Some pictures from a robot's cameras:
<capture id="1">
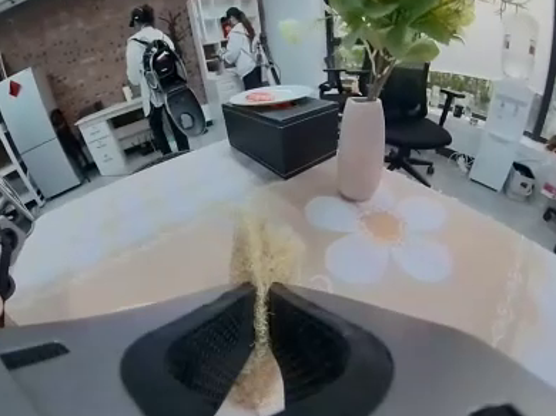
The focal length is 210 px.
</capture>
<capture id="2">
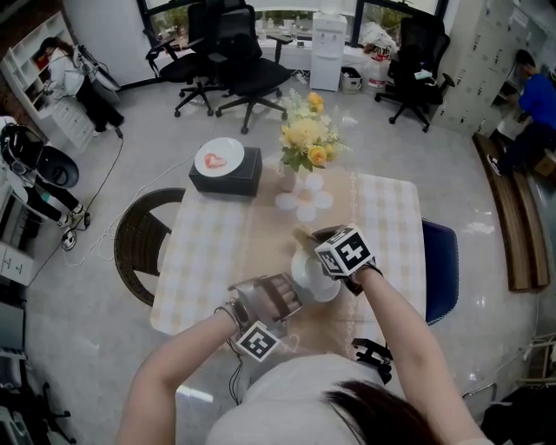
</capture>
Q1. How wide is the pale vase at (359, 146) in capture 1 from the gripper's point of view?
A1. around 5.3 centimetres

